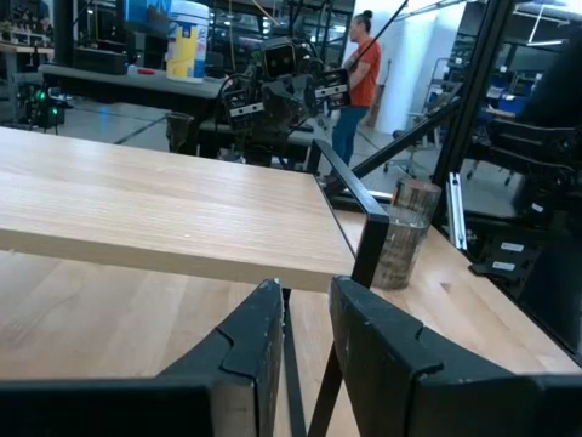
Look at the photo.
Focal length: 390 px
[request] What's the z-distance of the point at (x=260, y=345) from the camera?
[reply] Around 6.7 centimeters.
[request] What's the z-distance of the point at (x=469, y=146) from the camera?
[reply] Around 75.8 centimeters.
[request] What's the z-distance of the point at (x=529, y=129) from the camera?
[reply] Around 85.6 centimeters.
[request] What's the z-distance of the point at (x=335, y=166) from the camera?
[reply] Around 26.6 centimeters.
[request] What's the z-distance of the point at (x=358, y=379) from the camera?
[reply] Around 8.3 centimeters.
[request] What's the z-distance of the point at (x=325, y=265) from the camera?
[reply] Around 19.8 centimeters.
